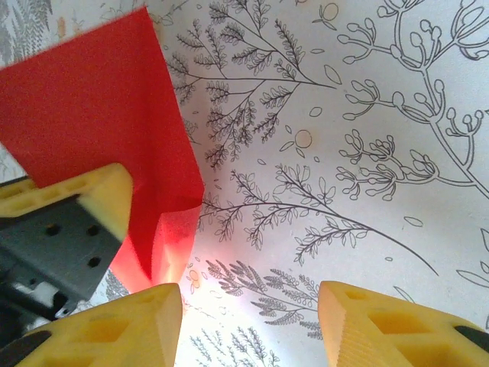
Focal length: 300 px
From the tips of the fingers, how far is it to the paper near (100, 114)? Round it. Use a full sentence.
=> Measured at the fingertips, my distance to the paper near (100, 114) is 5 inches.
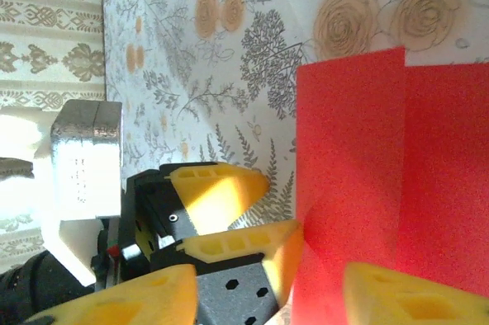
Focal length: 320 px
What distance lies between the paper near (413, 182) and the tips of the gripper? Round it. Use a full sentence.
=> The paper near (413, 182) sits 3 inches from the gripper's fingertips.
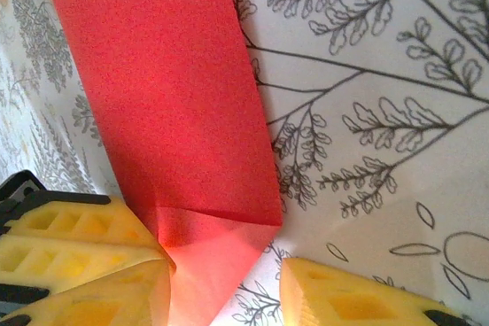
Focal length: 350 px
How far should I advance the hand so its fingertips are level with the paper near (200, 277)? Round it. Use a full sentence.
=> The along-axis distance from the fingertips to the paper near (200, 277) works out to 1 inch.
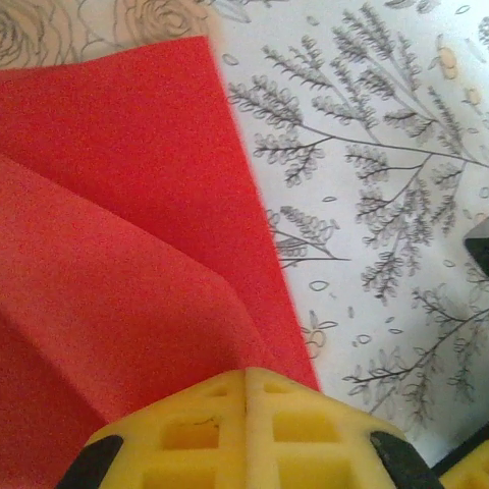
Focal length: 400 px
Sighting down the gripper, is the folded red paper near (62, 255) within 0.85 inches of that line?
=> No
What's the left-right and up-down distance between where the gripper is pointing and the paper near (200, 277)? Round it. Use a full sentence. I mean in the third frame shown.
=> The gripper is lined up with the paper near (200, 277) once it moves 0 inches left and 1 inch down.
